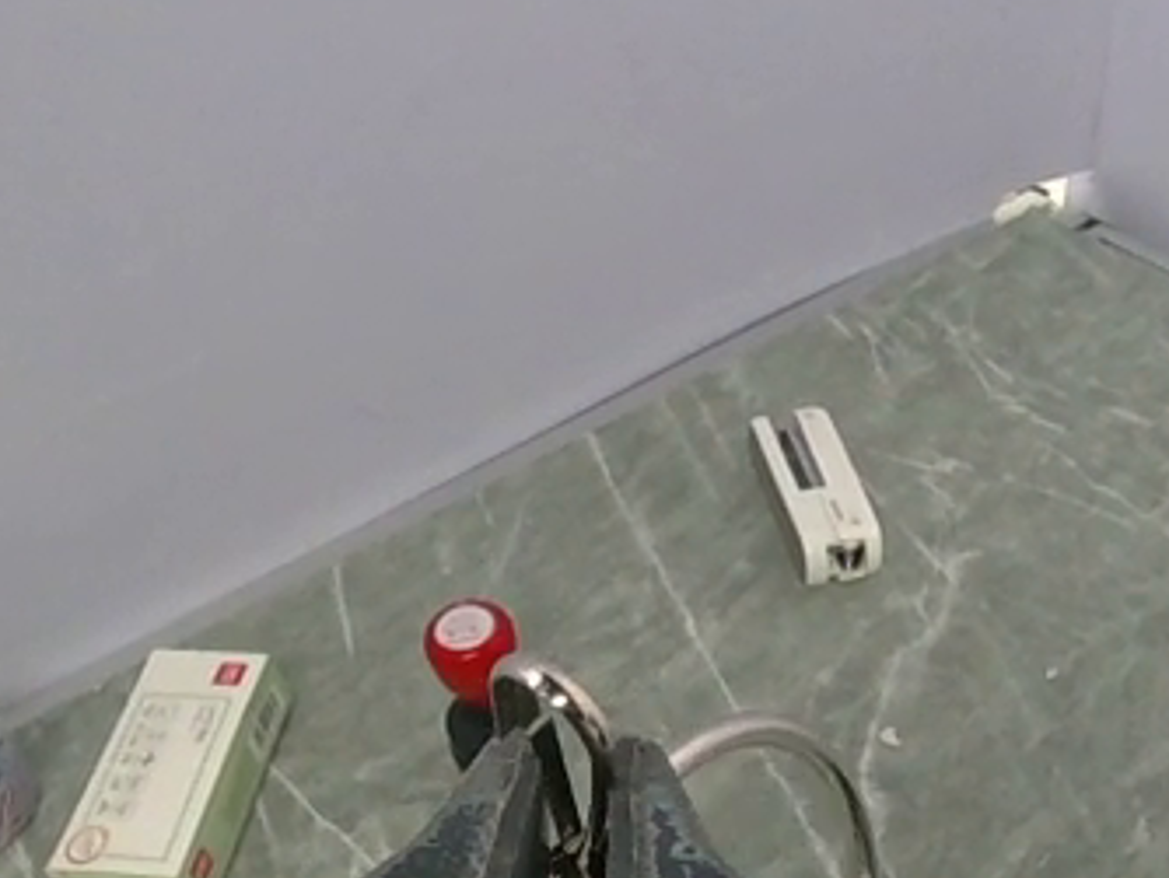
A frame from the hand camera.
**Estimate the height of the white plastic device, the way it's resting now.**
~28 millimetres.

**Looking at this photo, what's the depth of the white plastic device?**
~614 millimetres.

